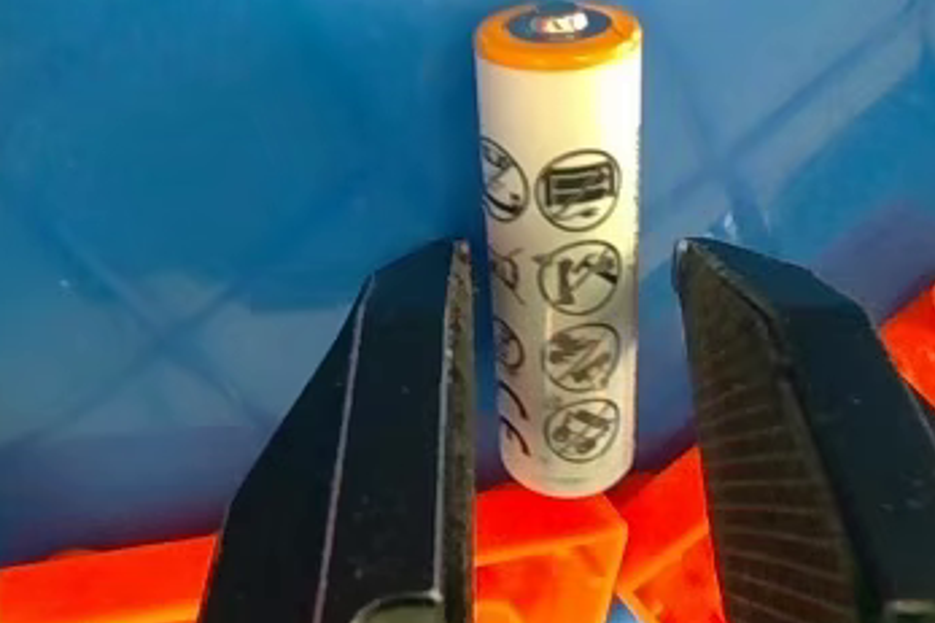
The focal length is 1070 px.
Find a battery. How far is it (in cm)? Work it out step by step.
Position in the image: (556, 246)
Opposite edges: (489, 250), (637, 250)
Apparent span = 637 - 489 = 148 px
True span ~ 1.3 cm
Depth = focal length * true span / apparent span = 1070 * 1.3 / 148 = 9.4 cm
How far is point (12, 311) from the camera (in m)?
0.09
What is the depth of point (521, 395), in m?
0.10
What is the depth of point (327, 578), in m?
0.06
